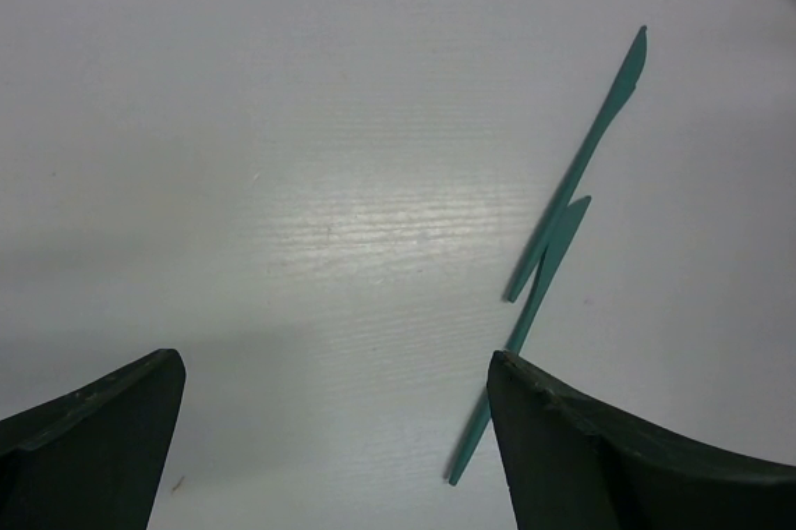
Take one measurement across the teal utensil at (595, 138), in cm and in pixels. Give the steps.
True span ≈ 18.0 cm
Endpoints: (512, 300), (646, 41)
Span in pixels = √((646 − 512)² + (300 − 41)²) = 292 px
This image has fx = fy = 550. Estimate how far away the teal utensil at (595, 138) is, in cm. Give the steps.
Depth = focal length × true span ÷ span in pixels = 550 × 18.0 ÷ 292 = 33.9 cm
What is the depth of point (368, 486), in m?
0.30
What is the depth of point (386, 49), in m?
0.29
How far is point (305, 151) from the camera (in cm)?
28.2
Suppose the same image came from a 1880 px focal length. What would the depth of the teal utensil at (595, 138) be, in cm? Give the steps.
Depth = focal length × true span ÷ span in pixels = 1880 × 18.0 ÷ 292 = 115.9 cm
